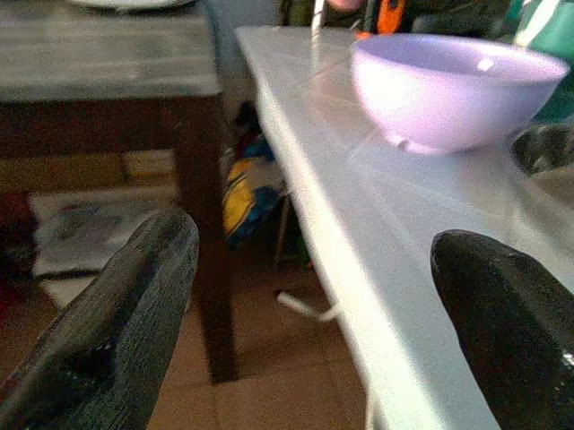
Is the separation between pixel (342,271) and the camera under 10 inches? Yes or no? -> Yes
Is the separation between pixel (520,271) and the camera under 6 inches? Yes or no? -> Yes
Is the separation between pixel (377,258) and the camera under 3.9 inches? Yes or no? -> No
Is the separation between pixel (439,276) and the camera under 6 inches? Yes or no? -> Yes
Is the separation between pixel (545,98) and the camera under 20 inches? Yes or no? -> Yes
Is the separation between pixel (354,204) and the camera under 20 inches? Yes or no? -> Yes
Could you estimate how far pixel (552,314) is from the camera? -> Pixel (552,314) appears at a camera distance of 2.5 inches.
